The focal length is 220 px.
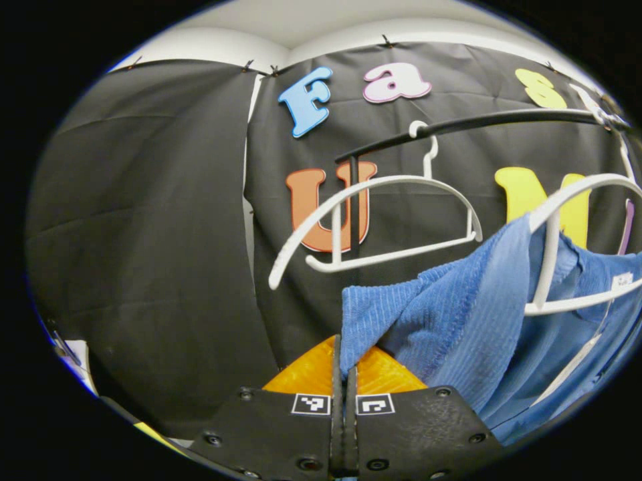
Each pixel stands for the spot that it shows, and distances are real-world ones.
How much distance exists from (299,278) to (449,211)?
1.603 ft

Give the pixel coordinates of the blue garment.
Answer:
(474, 314)

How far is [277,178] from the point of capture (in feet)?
2.22

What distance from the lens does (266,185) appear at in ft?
2.27

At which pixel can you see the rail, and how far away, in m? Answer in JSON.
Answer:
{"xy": [474, 125], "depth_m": 0.151}

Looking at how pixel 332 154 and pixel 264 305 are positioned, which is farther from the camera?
pixel 264 305

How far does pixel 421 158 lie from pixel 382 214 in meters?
0.21

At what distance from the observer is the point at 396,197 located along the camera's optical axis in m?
0.50

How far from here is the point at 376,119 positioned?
0.53m

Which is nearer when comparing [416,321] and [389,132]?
[416,321]

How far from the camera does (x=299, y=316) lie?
72.2 cm

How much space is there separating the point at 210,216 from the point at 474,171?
775 mm

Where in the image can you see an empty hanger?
(380, 220)

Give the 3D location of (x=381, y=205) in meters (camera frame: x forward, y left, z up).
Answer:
(0.523, -0.153, 0.103)

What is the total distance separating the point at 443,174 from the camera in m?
0.45

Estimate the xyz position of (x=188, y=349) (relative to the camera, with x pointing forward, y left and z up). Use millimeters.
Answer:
(572, 499, -435)

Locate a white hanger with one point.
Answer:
(588, 247)

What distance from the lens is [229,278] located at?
0.67m

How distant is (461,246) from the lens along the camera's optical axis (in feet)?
1.45

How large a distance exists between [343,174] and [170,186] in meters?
0.54
